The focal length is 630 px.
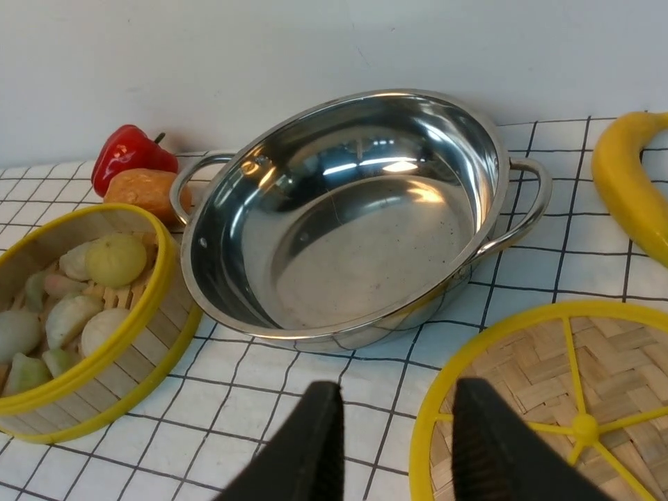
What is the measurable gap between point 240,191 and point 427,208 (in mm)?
179

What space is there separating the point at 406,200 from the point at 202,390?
249 millimetres

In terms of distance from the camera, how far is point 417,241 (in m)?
0.55

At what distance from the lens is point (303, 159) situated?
0.62m

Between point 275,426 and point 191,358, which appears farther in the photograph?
point 191,358

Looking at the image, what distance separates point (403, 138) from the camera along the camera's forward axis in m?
0.59

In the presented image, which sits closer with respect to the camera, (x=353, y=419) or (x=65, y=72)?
(x=353, y=419)

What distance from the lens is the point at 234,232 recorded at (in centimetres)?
59.6

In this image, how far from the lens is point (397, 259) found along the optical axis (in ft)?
1.79

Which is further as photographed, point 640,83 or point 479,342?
point 640,83

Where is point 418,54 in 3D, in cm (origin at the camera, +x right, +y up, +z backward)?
(8.0, 18.5, -59.6)

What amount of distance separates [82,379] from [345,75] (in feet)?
1.21

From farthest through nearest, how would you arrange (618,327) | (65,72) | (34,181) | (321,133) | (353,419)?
(34,181) > (65,72) > (321,133) > (353,419) > (618,327)

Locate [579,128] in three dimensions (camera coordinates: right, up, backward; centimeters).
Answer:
(22.6, 11.3, -57.1)

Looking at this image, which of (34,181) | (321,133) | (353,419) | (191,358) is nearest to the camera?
(353,419)

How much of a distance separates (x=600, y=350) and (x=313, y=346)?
201mm

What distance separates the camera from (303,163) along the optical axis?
62.5cm

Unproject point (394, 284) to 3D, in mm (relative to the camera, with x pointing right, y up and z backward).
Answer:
(51, -29, -529)

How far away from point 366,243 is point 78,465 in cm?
30.5

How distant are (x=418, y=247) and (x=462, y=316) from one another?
0.285 ft

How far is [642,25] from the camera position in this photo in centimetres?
50.7

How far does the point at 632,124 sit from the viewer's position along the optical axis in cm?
51.0

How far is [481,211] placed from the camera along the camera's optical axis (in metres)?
0.50
